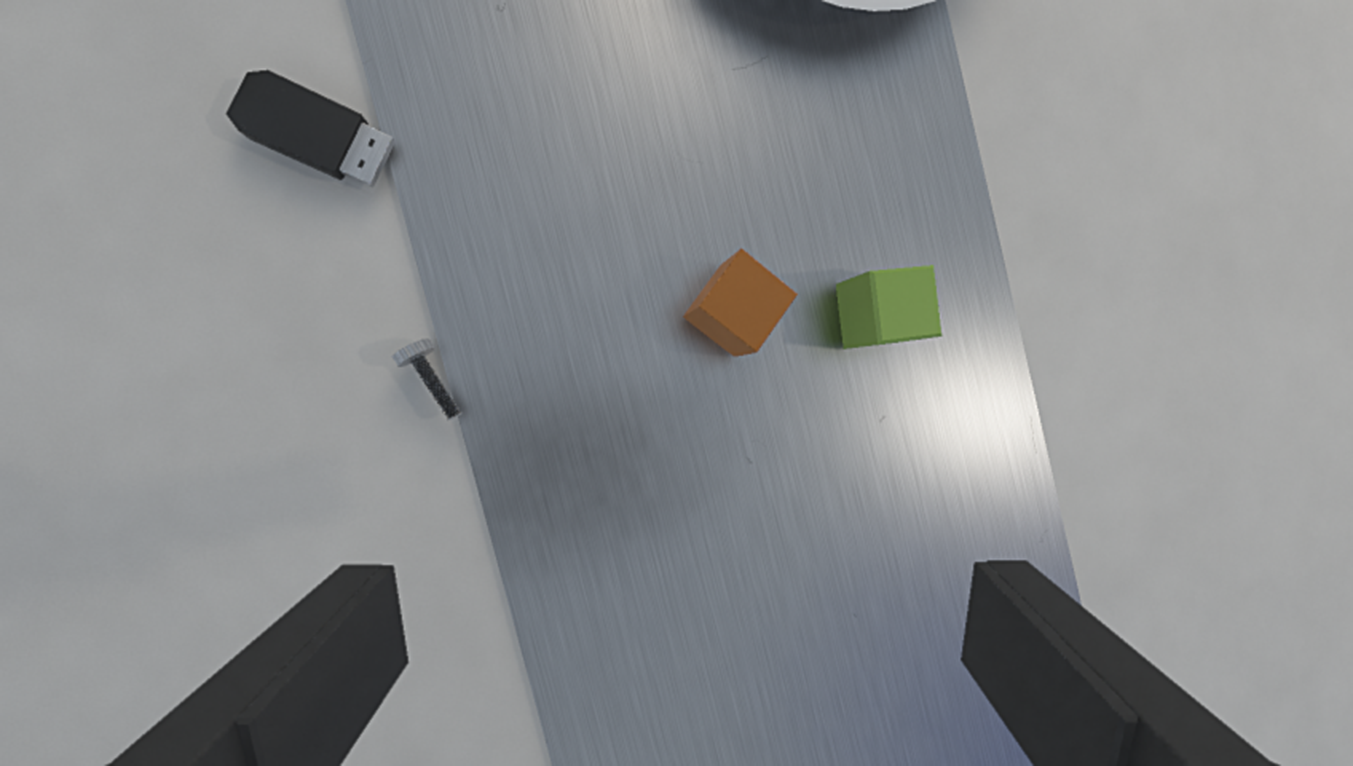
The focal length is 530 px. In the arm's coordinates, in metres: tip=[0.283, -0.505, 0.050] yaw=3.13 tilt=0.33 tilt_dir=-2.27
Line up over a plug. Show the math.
Plug: at (308, 128)
Spot straight below the gripper: (617, 488)
Offset right in the image: about -0.113 m
Offset up in the image: about 0.137 m
Image right, in the arm's axes = (cos(yaw), sin(yaw)) = (cos(3.13), sin(3.13)) = (-1.000, 0.012)
Image up, in the arm's axes = (-sin(yaw), cos(yaw)) = (-0.012, -1.000)
Move = offset right * image right + offset up * image up = -0.113 * (-1.000, 0.012) + 0.137 * (-0.012, -1.000) = (0.111, -0.138) m
Goal = tip + move = (0.283, -0.505) + (0.111, -0.138) = (0.394, -0.643) m
Distance to move = sqrt(0.111^2 + (-0.138)^2) = 0.177 m
Lined up before moving (within 0.02 m)? 0.177 >= 0.02, so no
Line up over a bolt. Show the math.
Bolt: at (426, 374)
Spot straight below the gripper: (617, 488)
Offset right in the image: about -0.073 m
Offset up in the image: about 0.047 m
Image right, in the arm's axes = (cos(yaw), sin(yaw)) = (cos(3.13), sin(3.13)) = (-1.000, 0.012)
Image up, in the arm's axes = (-sin(yaw), cos(yaw)) = (-0.012, -1.000)
Move = offset right * image right + offset up * image up = -0.073 * (-1.000, 0.012) + 0.047 * (-0.012, -1.000) = (0.072, -0.048) m
Goal = tip + move = (0.283, -0.505) + (0.072, -0.048) = (0.355, -0.553) m
Distance to move = sqrt(0.072^2 + (-0.048)^2) = 0.087 m
Lined up before moving (within 0.02 m)? 0.087 >= 0.02, so no
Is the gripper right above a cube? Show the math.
Cube: at (741, 305)
Spot straight below the gripper: (617, 488)
Offset right in the image: about 0.044 m
Offset up in the image: about 0.074 m
Image right, in the arm's axes = (cos(yaw), sin(yaw)) = (cos(3.13), sin(3.13)) = (-1.000, 0.012)
Image up, in the arm's axes = (-sin(yaw), cos(yaw)) = (-0.012, -1.000)
Move = offset right * image right + offset up * image up = 0.044 * (-1.000, 0.012) + 0.074 * (-0.012, -1.000) = (-0.045, -0.073) m
Goal = tip + move = (0.283, -0.505) + (-0.045, -0.073) = (0.238, -0.578) m
Distance to move = sqrt((-0.045)^2 + (-0.073)^2) = 0.086 m
Lined up (within 0.02 m)? 0.086 >= 0.02, so no
